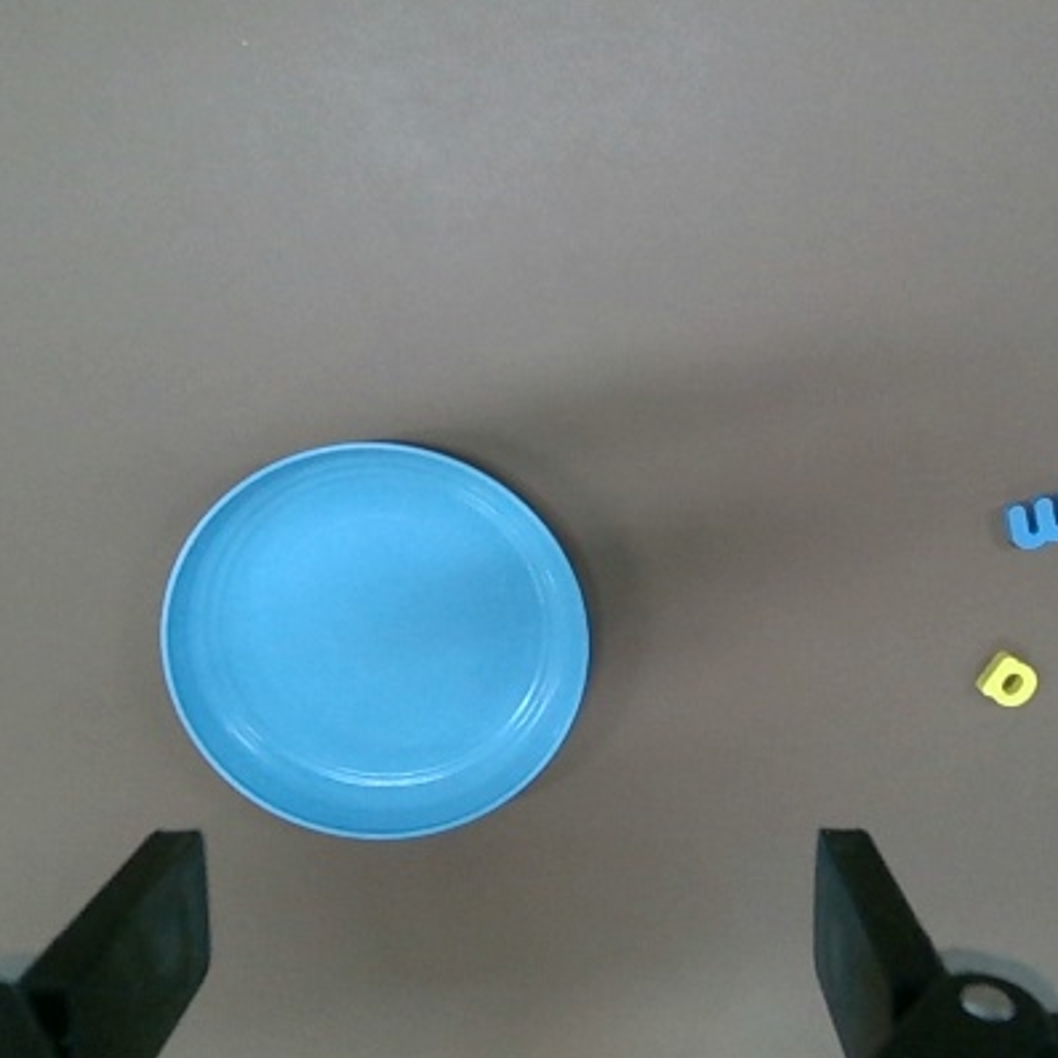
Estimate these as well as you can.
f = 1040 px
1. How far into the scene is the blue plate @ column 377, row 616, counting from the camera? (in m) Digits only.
0.498
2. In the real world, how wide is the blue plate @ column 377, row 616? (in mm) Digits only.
197
